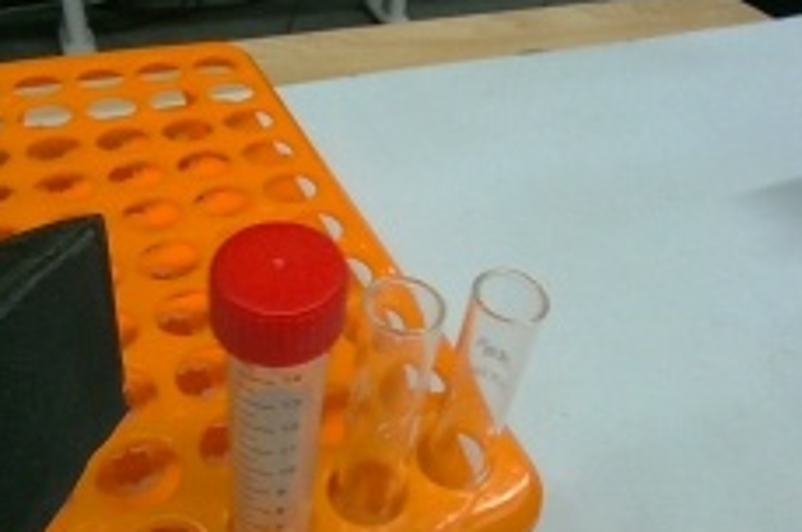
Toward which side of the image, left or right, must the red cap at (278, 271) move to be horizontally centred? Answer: right
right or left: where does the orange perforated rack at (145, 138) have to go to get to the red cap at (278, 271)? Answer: right
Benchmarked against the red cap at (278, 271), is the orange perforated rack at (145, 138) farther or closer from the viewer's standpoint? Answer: farther
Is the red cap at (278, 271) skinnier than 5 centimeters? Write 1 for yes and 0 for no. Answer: 1
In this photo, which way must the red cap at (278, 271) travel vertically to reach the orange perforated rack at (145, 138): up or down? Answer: up
